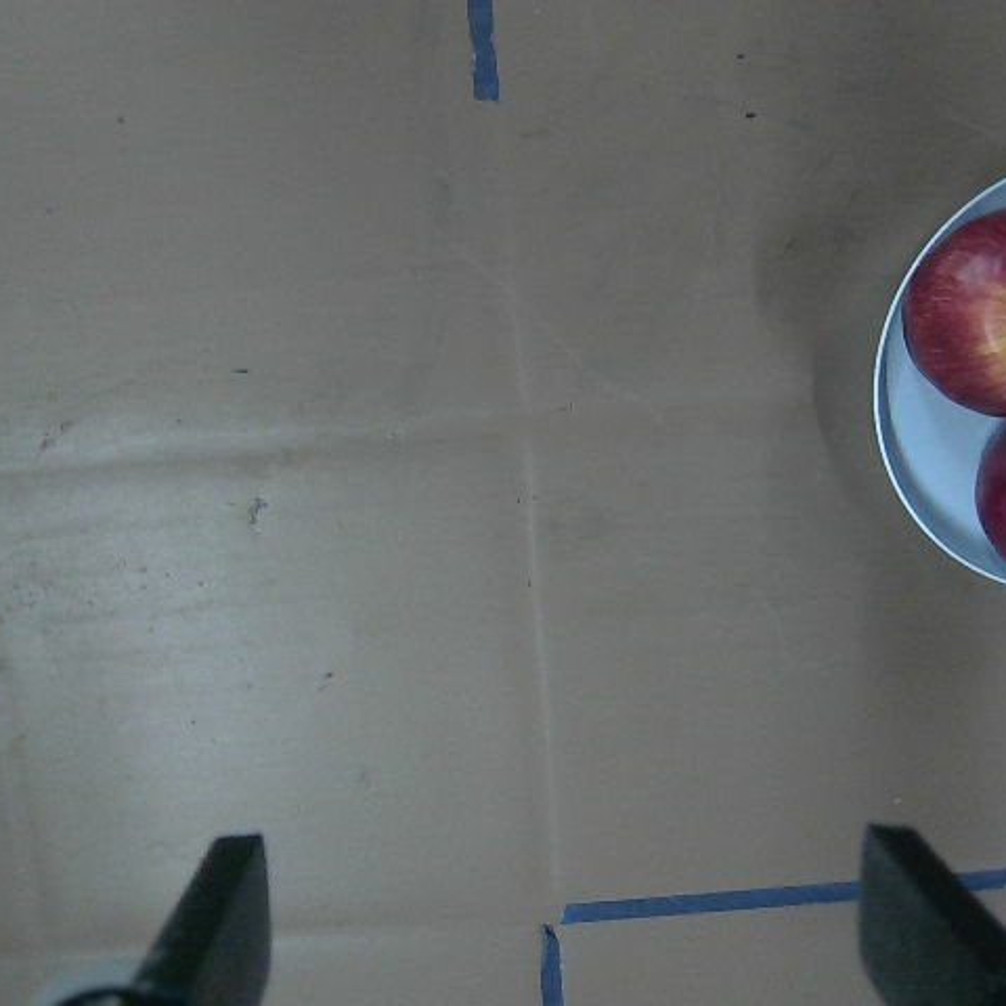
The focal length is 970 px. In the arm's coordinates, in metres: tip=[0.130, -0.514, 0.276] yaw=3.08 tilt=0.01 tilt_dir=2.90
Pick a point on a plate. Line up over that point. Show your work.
Plate: at (931, 439)
Where the gripper would land: (511, 569)
Gap right in the picture ≈ 0.182 m
Gap up in the picture ≈ 0.055 m
Picture right, in the arm's axes = (cos(yaw), sin(yaw)) = (cos(3.08), sin(3.08)) = (-0.998, 0.062)
Picture up, in the arm's axes = (-sin(yaw), cos(yaw)) = (-0.062, -0.998)
Move = gap right × picture right + gap up × picture up = 0.182 × (-0.998, 0.062) + 0.055 × (-0.062, -0.998) = (-0.185, -0.044) m
Goal = tip + move = (0.130, -0.514) + (-0.185, -0.044) = (-0.055, -0.558) m
Length of the move = √((-0.185)² + (-0.044)²) = 0.190 m
Lined up already (within 0.02 m)? 0.190 ≥ 0.02, so no
